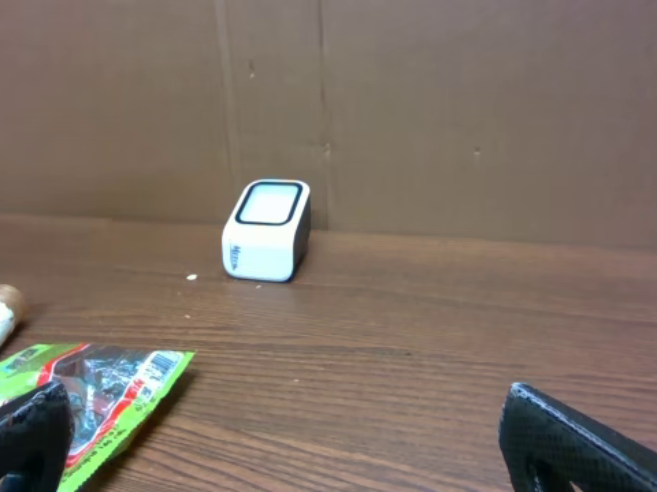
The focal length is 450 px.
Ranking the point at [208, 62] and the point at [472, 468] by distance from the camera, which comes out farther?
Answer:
the point at [208, 62]
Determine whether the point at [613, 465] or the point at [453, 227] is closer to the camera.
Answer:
the point at [613, 465]
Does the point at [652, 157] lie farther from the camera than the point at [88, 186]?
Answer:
no
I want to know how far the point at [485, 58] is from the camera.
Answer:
roughly 21.1 in
